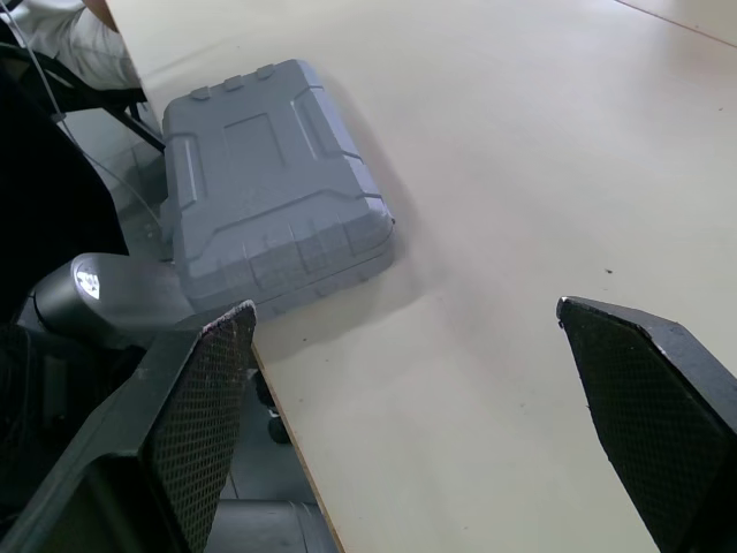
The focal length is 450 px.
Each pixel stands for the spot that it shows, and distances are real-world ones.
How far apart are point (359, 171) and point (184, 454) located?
20.7 centimetres

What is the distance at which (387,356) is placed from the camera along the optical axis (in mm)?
230

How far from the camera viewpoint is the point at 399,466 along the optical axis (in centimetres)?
20.0

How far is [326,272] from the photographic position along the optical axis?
24.3cm

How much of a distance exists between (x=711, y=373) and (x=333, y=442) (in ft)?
0.579

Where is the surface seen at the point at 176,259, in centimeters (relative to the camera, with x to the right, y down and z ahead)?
(-10.4, -0.8, 23.3)

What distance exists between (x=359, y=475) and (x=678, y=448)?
161mm

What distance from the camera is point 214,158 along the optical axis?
0.275 metres

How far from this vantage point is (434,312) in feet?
0.776

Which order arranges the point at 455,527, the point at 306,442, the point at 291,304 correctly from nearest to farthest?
the point at 455,527 → the point at 306,442 → the point at 291,304

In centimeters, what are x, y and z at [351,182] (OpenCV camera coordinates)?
(-1.3, -5.0, 24.5)

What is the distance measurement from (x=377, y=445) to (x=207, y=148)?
205 mm

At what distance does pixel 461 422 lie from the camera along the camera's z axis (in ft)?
0.669

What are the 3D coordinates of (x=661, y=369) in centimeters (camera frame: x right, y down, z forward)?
(4.3, 1.4, 6.8)

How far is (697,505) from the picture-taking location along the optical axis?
0.200 feet

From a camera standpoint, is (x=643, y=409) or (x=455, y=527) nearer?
(x=643, y=409)

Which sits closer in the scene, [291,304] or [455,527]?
[455,527]

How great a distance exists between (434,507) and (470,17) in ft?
1.204

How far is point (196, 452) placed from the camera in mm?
67

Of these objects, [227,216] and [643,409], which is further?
[227,216]

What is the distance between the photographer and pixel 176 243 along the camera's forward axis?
9.41 inches

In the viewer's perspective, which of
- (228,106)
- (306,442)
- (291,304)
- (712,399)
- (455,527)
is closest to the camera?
(712,399)

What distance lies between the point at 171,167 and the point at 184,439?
0.831ft
